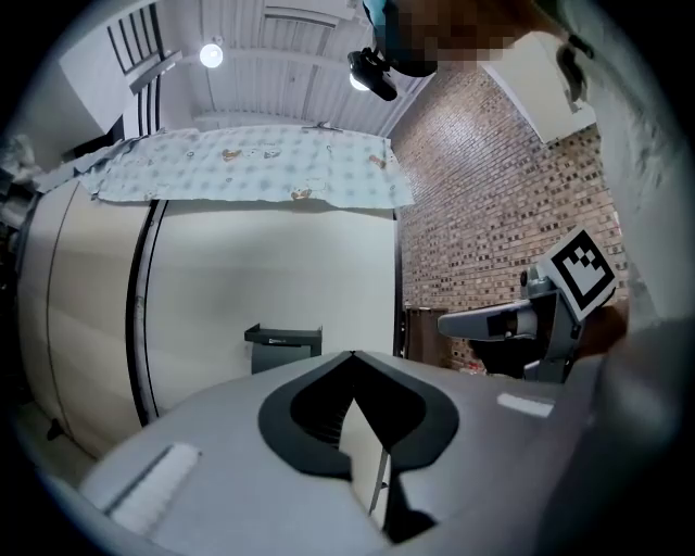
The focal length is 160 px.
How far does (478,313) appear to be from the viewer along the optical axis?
0.132 m

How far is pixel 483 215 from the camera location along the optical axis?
1.490 meters

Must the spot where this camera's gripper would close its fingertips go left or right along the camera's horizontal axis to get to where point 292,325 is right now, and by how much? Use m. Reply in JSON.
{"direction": "left", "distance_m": 0.163}

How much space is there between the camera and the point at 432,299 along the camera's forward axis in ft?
7.130

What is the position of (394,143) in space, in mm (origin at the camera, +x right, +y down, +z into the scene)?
(1164, -3291, 3385)

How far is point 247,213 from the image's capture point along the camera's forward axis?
46.0 centimetres

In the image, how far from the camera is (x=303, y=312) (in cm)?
44.4

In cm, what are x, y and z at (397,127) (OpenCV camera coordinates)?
(125.6, -373.1, 321.8)

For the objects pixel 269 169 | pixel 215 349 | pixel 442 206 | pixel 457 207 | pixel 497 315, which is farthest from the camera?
pixel 442 206

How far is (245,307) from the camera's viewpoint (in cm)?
41.8

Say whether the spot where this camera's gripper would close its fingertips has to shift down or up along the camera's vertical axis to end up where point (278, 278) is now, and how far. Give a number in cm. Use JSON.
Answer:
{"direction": "up", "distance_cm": 4.2}

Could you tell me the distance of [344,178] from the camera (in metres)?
0.526

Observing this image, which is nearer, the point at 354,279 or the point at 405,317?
the point at 354,279

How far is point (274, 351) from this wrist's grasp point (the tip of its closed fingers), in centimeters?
29.5

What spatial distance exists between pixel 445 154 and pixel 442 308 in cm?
228.7

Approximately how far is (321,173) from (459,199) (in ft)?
7.017

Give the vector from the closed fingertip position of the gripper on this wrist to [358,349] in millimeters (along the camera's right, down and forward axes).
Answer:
(23, 164, 342)

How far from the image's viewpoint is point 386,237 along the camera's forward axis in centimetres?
52.4

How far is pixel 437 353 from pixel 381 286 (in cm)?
173.5

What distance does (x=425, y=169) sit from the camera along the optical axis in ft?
7.942

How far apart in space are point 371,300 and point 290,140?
2.208ft

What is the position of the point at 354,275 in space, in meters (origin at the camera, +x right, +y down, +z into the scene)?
(0.019, 0.002, 0.486)

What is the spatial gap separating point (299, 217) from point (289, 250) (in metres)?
0.110

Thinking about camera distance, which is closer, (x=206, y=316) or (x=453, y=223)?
(x=206, y=316)

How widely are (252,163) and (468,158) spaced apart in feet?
8.211

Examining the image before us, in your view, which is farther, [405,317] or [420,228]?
[420,228]

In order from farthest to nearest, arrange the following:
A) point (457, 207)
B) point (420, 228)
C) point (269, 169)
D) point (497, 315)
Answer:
point (420, 228), point (457, 207), point (269, 169), point (497, 315)
